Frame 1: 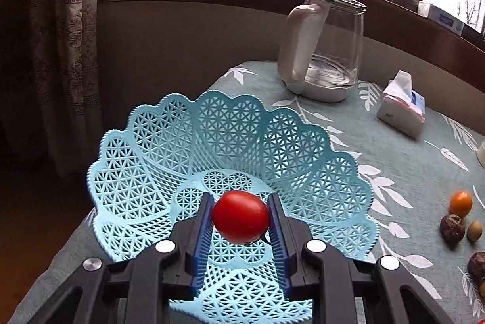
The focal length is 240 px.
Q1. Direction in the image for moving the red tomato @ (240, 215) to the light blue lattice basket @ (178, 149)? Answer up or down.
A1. up

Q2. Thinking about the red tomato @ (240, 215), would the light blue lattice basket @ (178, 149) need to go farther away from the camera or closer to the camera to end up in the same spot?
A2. closer

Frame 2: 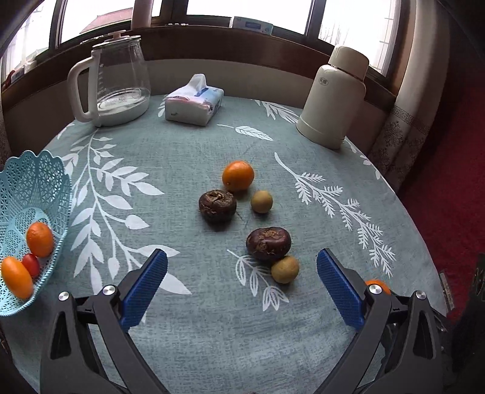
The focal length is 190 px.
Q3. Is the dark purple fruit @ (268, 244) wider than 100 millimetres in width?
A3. no

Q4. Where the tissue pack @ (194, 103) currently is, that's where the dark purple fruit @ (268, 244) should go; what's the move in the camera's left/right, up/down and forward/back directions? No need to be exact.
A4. 111 millimetres left / 219 millimetres up / 147 millimetres forward

